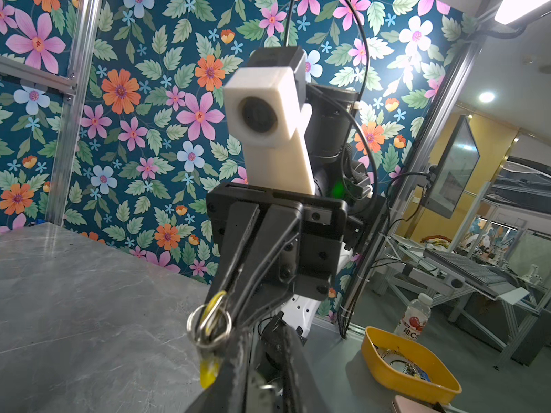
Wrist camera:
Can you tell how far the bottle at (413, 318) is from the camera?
78.8 centimetres.
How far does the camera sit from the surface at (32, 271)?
51.0 centimetres.
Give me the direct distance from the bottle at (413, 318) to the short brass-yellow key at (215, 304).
89.6 centimetres.
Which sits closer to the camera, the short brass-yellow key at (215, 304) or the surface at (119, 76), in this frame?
The short brass-yellow key at (215, 304).
